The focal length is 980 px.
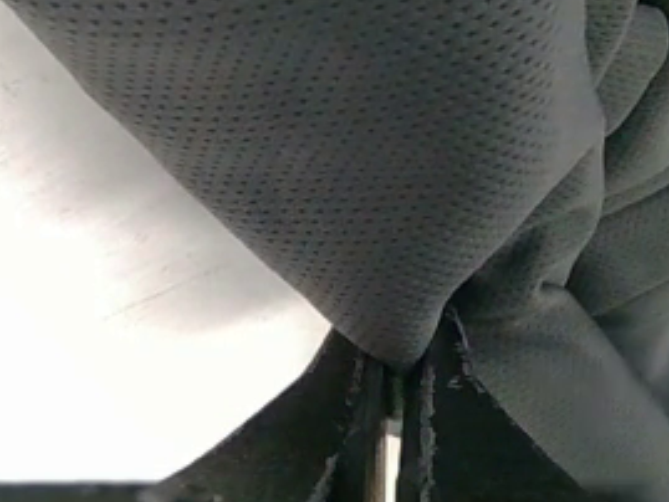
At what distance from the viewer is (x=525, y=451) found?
8.8 cm

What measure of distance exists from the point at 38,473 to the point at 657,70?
125 millimetres

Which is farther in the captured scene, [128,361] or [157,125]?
[128,361]

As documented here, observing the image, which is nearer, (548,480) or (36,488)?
(36,488)

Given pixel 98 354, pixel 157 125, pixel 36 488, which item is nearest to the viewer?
pixel 36 488

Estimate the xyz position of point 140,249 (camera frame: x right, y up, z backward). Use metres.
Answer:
(-0.027, 0.000, -0.141)

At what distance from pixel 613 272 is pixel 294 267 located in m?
0.075

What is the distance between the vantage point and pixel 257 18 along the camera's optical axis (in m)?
0.092

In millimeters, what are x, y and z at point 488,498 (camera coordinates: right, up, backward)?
(12, -20, -77)

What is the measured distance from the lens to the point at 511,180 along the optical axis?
0.350 feet

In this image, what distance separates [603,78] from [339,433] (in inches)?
2.49

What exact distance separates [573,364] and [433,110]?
0.254 feet

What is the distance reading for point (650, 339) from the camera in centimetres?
19.6

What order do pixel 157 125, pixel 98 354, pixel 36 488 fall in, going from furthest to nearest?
pixel 98 354 → pixel 157 125 → pixel 36 488

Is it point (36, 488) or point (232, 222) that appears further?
point (232, 222)

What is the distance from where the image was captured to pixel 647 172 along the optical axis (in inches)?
5.83

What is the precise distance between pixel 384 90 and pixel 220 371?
8.5cm

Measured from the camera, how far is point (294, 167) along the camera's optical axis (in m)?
0.108

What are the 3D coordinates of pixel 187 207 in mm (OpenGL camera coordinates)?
(-20, 6, -137)

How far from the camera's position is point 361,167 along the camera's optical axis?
0.106 m

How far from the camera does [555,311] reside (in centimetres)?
15.6

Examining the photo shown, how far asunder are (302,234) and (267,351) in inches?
2.32

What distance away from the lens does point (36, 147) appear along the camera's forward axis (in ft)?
0.398
